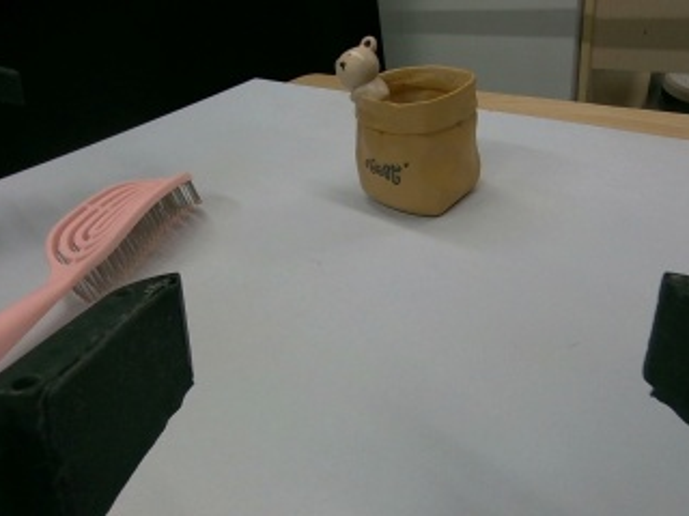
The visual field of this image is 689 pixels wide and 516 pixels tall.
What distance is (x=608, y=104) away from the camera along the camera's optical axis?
4.913 feet

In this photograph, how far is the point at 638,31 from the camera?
1.19 meters

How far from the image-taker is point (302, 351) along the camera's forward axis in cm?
22.9

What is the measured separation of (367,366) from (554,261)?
117 mm

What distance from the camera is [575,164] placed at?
32.3 centimetres

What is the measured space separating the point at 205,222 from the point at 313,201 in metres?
0.08

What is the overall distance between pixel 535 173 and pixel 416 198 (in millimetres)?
97

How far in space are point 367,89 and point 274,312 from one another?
0.14 m

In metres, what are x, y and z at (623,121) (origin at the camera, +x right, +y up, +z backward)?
(0.251, 0.123, -0.403)

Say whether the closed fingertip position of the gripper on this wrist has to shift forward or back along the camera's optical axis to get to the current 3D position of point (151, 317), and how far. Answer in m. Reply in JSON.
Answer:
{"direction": "back", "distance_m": 0.032}

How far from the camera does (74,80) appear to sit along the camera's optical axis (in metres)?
1.15

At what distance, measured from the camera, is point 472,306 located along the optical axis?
23.0 centimetres

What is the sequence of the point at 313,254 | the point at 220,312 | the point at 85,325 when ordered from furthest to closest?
the point at 313,254, the point at 220,312, the point at 85,325

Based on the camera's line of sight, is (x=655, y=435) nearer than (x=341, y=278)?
Yes

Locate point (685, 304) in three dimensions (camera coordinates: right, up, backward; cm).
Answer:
(5.5, -0.7, -7.1)

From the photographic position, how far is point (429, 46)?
1.61 m

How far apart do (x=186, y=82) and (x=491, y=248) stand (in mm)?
1272

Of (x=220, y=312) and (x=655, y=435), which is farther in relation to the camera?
(x=220, y=312)

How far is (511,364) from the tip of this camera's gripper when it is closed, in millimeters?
108

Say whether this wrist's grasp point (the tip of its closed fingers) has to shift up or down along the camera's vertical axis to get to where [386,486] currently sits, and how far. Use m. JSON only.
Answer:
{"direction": "down", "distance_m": 0.074}

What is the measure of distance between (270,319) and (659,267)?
0.663 ft

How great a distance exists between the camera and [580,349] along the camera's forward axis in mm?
195

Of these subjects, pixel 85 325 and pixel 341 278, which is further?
pixel 341 278

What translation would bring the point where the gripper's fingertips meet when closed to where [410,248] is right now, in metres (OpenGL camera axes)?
(0.024, 0.014, -0.169)

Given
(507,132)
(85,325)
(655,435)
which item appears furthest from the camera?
(507,132)

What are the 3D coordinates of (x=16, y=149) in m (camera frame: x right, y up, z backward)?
(-0.760, 0.252, -1.125)

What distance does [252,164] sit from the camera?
435 mm
